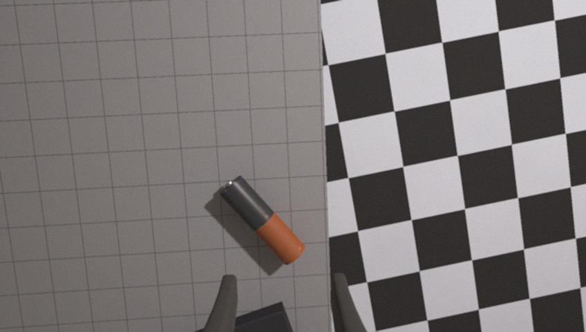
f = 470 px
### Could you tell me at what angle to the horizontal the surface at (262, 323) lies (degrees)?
Approx. 1 deg.

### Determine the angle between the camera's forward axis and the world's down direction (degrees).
Approx. 10 deg.

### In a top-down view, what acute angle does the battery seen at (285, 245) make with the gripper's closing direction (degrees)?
Approx. 49 deg.

